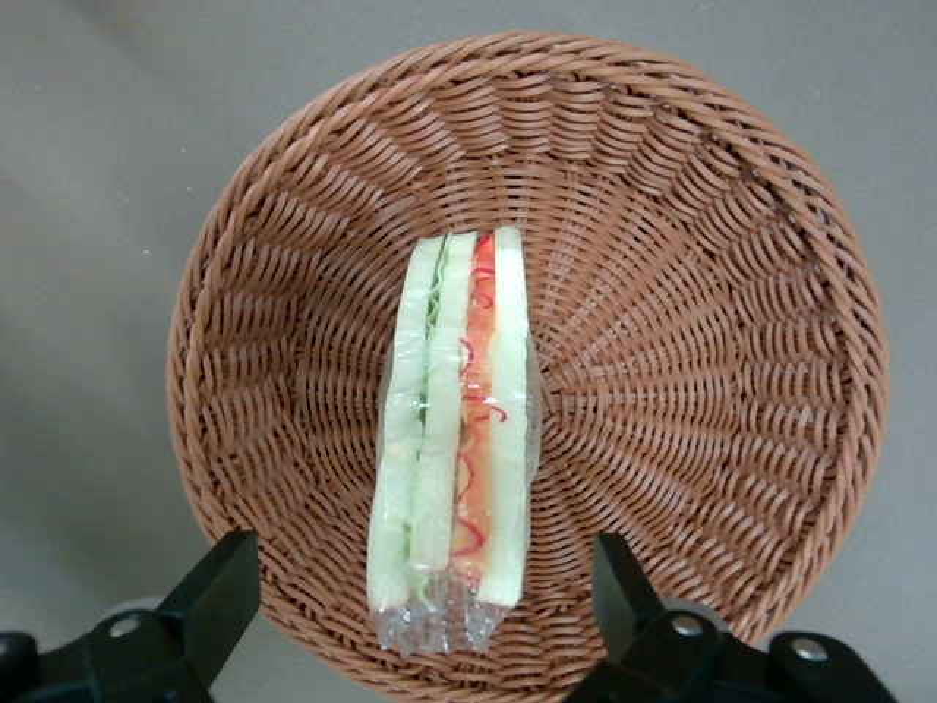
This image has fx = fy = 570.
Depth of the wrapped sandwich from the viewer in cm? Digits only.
19.0
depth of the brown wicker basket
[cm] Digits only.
26.1
